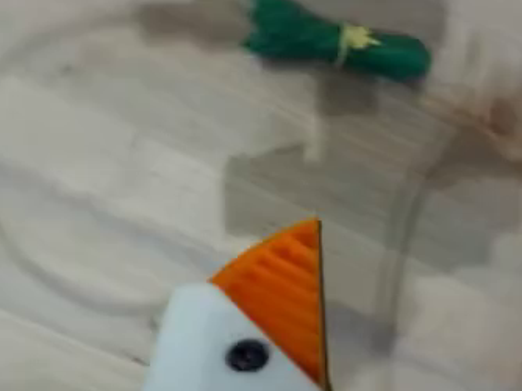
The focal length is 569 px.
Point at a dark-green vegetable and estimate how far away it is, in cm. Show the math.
Location: (333, 42)
Endpoints: (249, 18), (424, 76)
Apparent size = sqrt((424 - 249)**2 + (76 - 18)**2) = 184 px
Real size ~ 9.9 cm
Depth = focal length * real size / apparent size = 569 * 9.9 / 184 = 30.6 cm
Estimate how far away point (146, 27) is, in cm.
31.7
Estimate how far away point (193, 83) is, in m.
0.326
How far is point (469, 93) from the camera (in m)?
0.341
